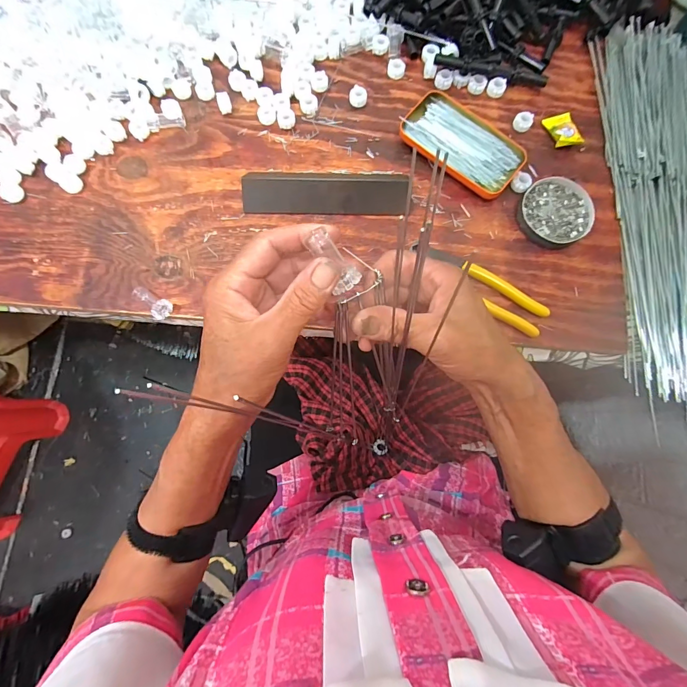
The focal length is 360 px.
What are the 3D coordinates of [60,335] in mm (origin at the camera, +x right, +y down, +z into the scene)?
(-903, -25, 1147)

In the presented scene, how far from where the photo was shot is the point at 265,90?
449 millimetres

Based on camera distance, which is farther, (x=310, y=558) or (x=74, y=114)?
(x=74, y=114)

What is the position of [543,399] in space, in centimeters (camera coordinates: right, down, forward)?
(14.8, 4.2, 26.7)

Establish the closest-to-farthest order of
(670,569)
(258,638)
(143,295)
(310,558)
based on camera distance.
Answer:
1. (258,638)
2. (310,558)
3. (143,295)
4. (670,569)

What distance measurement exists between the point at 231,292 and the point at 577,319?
382 millimetres

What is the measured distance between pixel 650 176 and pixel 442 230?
25.8 centimetres

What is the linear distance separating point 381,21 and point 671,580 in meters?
0.894

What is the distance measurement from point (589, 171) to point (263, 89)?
41.6 cm

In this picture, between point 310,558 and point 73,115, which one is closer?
point 310,558

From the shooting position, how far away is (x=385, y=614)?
197mm

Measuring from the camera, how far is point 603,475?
0.687 metres

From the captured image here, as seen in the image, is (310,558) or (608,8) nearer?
(310,558)

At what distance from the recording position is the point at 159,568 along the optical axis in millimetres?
267

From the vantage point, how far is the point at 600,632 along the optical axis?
0.199 m

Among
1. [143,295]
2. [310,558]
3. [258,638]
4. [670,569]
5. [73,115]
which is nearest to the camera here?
[258,638]

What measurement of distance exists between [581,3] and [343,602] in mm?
698

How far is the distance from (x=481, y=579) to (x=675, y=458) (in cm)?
53.7

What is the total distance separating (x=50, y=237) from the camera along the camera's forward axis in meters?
0.422

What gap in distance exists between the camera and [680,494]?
0.540 m

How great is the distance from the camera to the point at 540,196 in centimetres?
42.5

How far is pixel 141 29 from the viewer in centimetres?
43.5

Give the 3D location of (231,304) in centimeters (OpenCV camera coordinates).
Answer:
(-6.9, -2.4, 22.1)
